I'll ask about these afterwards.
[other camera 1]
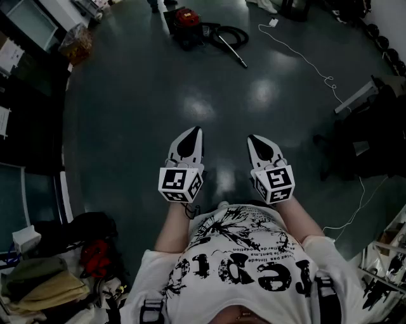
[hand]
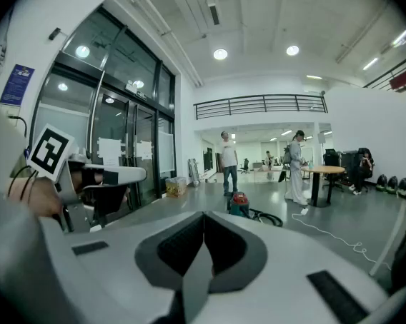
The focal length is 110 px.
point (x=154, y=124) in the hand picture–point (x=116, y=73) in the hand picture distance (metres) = 1.61
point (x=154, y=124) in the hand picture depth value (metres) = 2.79
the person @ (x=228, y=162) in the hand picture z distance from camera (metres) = 3.11
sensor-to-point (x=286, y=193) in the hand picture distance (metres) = 2.20
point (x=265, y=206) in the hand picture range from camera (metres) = 2.04
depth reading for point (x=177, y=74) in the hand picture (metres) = 3.63
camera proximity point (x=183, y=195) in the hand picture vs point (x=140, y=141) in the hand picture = point (x=140, y=141) in the hand picture
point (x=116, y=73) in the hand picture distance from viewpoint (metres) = 1.60
